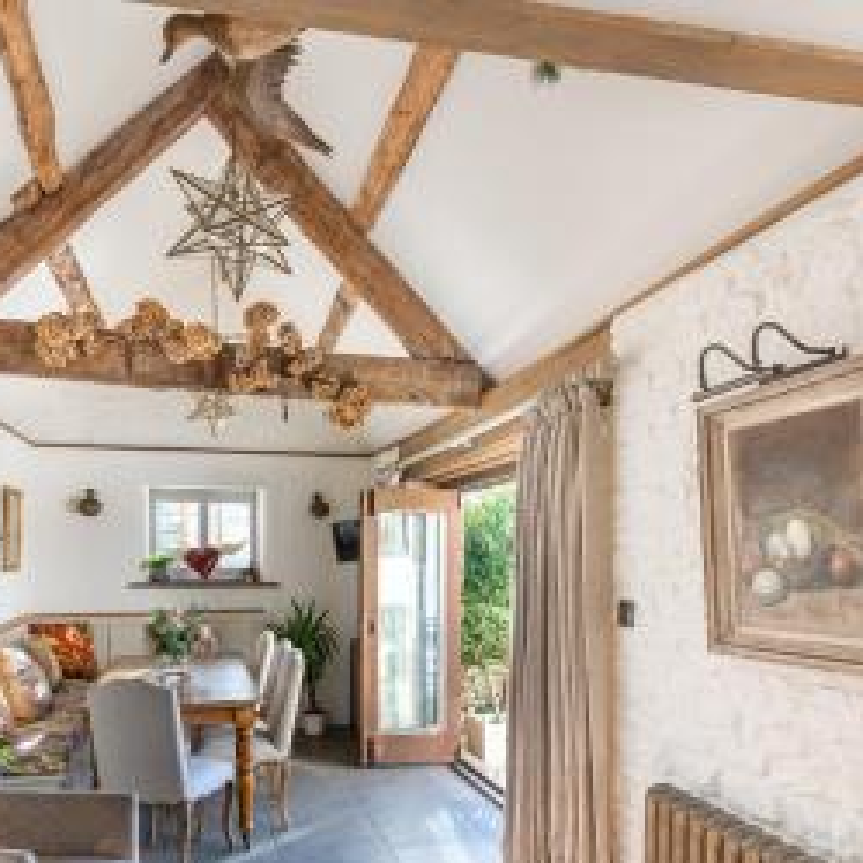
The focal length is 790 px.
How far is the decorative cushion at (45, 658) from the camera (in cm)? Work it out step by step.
Opposite edges: (27, 634), (60, 685)
Actual span ≈ 39.5 cm
Span in the image = √((60 − 27)² + (685 − 634)²) = 61 px
Distance = focal length × actual span ÷ span in the image = 790 × 39.5 ÷ 61 = 511.6 cm
